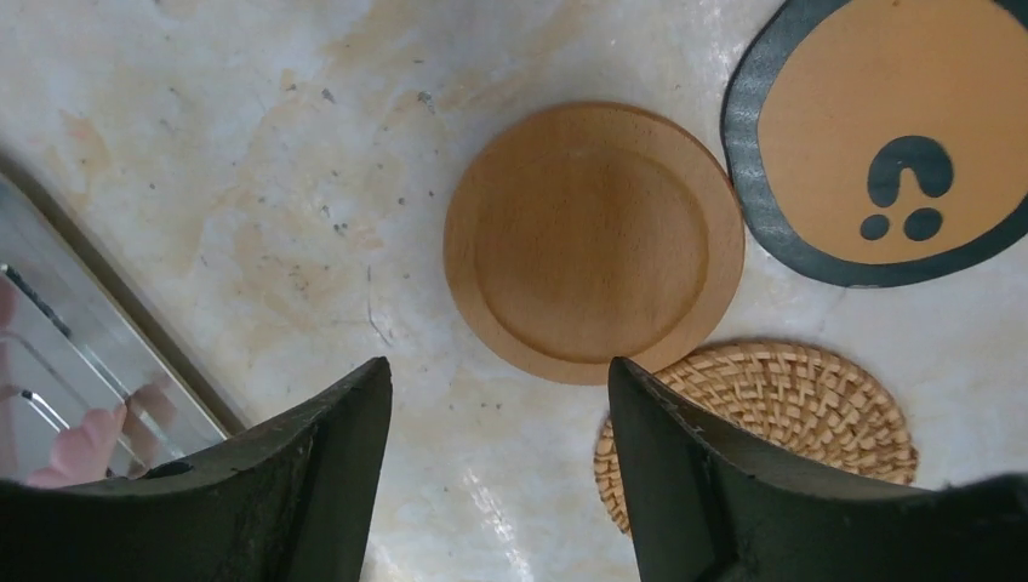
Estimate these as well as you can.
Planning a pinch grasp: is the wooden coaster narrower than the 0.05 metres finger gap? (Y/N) N
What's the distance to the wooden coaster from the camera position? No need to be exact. approximately 0.16 metres
